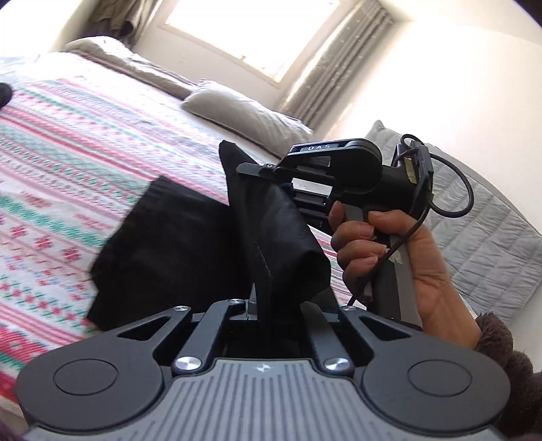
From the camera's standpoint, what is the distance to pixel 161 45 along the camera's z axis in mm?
1768

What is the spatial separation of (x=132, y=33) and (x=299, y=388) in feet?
8.403

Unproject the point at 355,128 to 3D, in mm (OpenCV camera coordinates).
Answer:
(854, -973, 2140)

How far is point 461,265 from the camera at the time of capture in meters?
0.948

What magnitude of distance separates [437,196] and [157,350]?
5.108 ft

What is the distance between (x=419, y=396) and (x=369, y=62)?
122.03 inches

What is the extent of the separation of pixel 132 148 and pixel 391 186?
40.0cm

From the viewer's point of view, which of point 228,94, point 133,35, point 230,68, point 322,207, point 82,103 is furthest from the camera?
point 230,68

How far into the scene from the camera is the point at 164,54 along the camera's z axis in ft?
6.004

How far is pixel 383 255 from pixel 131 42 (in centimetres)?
258.3

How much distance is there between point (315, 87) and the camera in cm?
231.6

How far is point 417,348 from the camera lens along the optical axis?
0.061m

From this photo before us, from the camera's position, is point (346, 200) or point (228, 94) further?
point (228, 94)

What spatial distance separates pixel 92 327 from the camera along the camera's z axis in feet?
0.423

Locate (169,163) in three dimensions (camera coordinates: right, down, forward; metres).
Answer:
(-0.172, -0.123, 0.423)

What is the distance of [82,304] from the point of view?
135 millimetres

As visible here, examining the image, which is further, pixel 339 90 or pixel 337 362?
pixel 339 90

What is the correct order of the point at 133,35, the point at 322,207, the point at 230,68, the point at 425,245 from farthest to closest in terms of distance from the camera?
the point at 230,68 > the point at 133,35 > the point at 322,207 > the point at 425,245

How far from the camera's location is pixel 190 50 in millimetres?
1891

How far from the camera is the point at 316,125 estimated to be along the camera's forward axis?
102.95 inches

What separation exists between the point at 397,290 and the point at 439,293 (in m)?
0.060

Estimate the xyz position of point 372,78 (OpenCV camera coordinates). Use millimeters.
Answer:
(1128, -1597, 2120)

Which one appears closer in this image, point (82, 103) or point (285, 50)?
point (82, 103)
